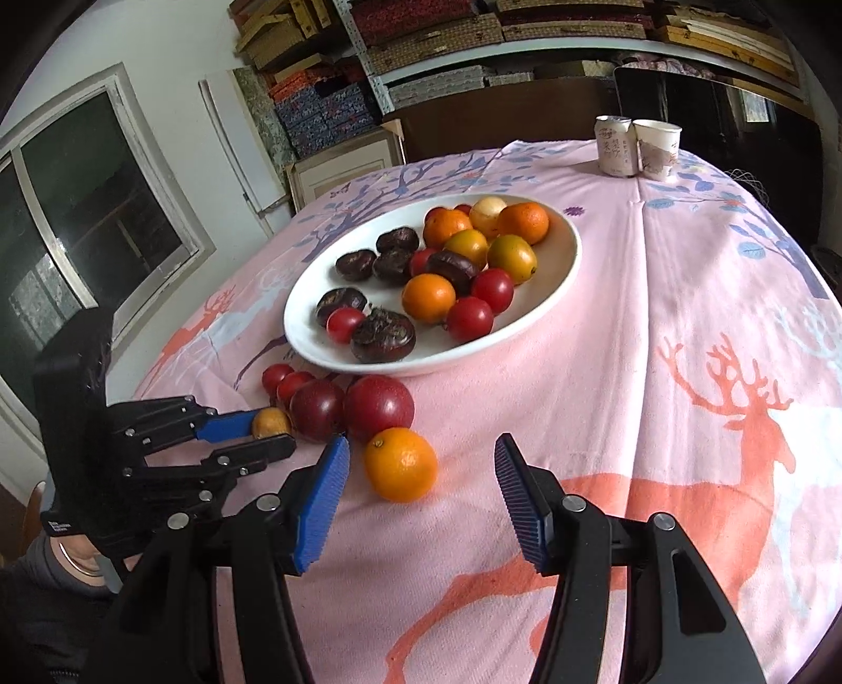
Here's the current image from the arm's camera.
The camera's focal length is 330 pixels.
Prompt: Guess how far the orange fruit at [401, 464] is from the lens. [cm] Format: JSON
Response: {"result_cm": 14.1}

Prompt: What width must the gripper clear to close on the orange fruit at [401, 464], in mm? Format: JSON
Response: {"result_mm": 34}

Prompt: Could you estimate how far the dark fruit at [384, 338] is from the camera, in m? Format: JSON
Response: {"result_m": 0.206}

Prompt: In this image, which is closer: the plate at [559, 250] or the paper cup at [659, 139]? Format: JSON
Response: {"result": "plate"}

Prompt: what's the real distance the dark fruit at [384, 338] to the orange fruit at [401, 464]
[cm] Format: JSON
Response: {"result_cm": 9.0}

